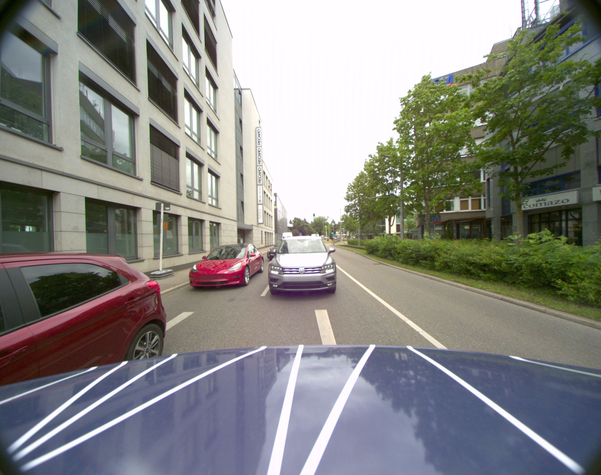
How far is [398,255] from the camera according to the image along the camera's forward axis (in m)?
12.3

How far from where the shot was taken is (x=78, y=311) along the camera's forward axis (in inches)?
78.6

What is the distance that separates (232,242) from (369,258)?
11551 millimetres

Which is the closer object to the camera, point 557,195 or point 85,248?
point 85,248

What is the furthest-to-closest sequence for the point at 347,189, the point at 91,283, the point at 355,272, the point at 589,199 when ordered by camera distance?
the point at 347,189 → the point at 589,199 → the point at 355,272 → the point at 91,283

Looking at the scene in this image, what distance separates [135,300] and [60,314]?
0.63 m

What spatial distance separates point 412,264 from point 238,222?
1893cm

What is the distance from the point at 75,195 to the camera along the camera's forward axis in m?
5.74

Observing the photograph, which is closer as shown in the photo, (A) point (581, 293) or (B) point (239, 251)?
(A) point (581, 293)

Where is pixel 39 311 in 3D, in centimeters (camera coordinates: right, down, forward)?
(-218, 60, 175)

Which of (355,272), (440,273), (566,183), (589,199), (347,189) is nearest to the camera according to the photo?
(440,273)

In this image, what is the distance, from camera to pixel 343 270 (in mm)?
11031

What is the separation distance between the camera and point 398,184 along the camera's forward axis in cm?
2662

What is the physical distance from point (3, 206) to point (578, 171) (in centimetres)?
2585

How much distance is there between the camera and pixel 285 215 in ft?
257

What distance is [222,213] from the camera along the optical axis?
16279mm

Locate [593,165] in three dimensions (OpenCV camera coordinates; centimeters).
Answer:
(1526, -387, 1104)

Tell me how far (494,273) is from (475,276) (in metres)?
0.61

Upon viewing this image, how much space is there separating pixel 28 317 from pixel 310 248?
20.1 feet

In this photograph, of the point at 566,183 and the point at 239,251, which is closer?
the point at 239,251

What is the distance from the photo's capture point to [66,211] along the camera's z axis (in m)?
5.51

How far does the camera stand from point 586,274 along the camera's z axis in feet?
14.0

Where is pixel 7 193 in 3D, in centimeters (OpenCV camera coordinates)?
(-634, -99, 454)
